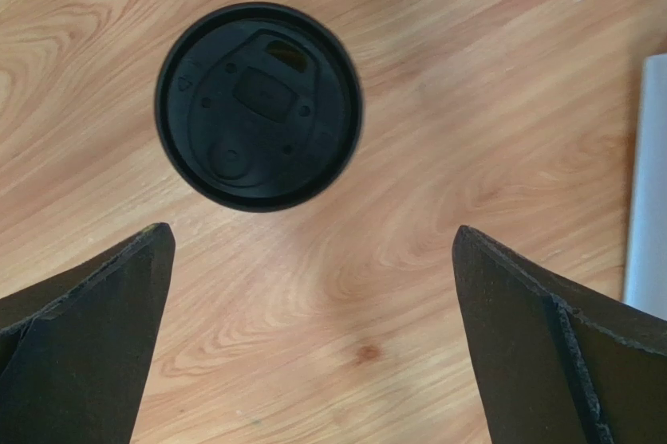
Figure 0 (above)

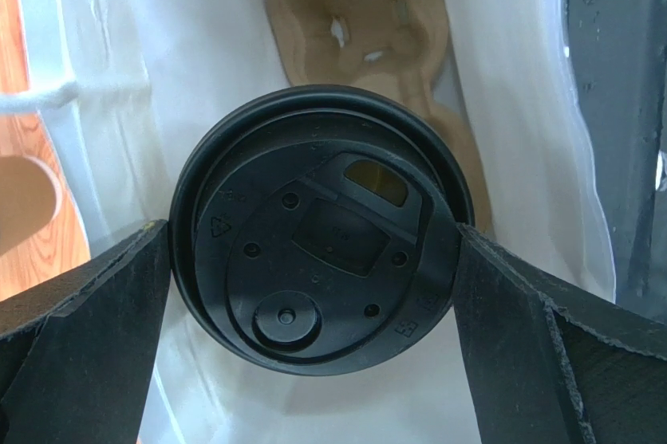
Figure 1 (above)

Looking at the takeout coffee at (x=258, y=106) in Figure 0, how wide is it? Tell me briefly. 0.088m or so.
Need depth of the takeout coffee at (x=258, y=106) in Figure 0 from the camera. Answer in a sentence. The camera is 0.211m from the takeout coffee at (x=258, y=106) in Figure 0.
